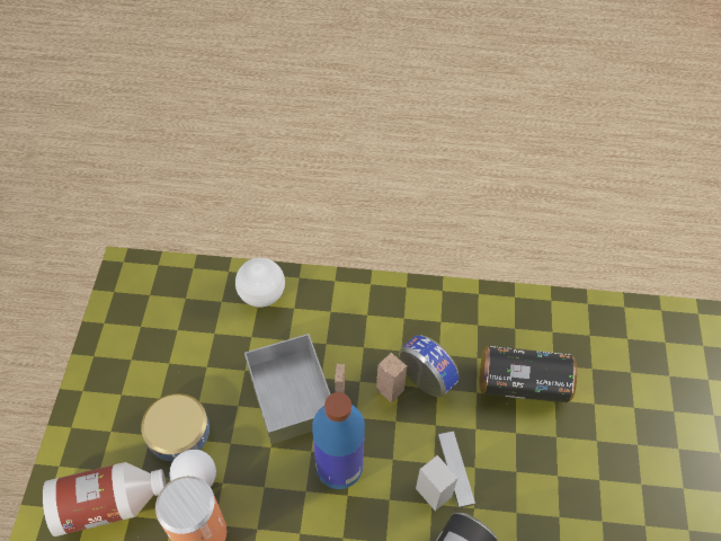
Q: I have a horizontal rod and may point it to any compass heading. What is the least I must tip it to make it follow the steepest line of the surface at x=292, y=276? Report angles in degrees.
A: 0°
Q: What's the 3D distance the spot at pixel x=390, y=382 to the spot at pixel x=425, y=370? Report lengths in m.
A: 0.049 m
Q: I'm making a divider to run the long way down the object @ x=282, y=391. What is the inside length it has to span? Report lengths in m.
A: 0.119 m
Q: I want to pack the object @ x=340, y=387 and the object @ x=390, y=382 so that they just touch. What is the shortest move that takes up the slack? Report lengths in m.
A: 0.044 m
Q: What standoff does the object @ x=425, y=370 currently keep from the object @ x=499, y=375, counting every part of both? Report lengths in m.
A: 0.032 m
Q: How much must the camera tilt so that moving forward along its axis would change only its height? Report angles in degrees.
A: 34°
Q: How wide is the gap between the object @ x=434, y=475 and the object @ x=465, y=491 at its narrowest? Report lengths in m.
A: 0.005 m
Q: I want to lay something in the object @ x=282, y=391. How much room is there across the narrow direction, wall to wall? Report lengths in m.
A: 0.089 m
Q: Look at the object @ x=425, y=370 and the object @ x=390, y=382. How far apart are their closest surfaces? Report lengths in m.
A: 0.017 m
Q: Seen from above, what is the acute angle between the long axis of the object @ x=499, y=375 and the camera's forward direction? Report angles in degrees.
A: 85°
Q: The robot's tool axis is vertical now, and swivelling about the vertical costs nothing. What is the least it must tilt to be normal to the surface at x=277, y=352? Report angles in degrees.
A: 89°
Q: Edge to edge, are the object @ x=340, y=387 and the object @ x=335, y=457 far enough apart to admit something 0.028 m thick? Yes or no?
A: yes
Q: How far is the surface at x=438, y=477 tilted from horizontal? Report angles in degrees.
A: 1°
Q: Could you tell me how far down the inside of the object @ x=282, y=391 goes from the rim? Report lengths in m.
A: 0.040 m
